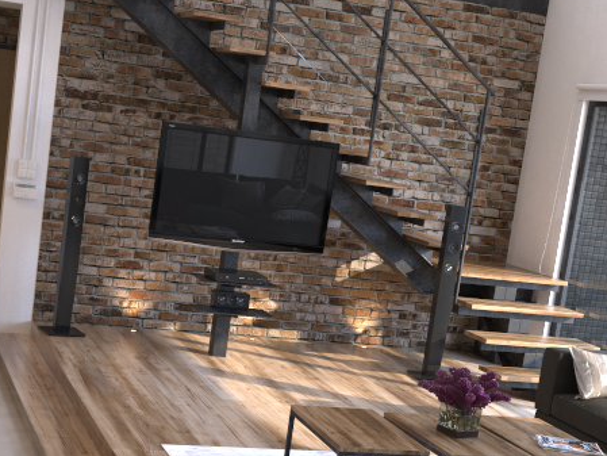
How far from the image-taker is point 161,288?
8662 mm

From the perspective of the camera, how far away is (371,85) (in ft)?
26.2

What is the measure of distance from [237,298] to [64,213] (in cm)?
131

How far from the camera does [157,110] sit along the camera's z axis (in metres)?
8.49

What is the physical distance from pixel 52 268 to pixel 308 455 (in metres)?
3.18

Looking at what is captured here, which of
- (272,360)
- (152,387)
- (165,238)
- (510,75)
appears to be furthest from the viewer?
(510,75)

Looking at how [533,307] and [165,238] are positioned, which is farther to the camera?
[533,307]

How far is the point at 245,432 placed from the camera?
6.18 meters

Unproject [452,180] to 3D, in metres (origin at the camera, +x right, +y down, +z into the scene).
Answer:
(1.01, -0.32, 8.26)

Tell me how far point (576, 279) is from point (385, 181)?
1.65 meters

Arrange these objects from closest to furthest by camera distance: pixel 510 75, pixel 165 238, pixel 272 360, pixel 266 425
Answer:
pixel 266 425, pixel 165 238, pixel 272 360, pixel 510 75

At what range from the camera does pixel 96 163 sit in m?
8.39

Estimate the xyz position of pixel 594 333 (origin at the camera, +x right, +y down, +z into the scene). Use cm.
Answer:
(204, 74, 849)

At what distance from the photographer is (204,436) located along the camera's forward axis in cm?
598

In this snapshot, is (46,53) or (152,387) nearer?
(152,387)

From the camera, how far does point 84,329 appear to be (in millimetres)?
8321

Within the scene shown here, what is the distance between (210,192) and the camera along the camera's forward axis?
25.3 ft

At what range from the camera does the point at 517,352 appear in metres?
8.17

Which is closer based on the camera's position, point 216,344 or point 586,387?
point 586,387

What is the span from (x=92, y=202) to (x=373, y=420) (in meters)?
3.72

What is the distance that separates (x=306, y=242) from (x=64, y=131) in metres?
1.86

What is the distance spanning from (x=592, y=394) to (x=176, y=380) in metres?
2.41

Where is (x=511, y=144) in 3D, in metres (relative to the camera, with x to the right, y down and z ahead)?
(1.61, -0.64, 9.47)
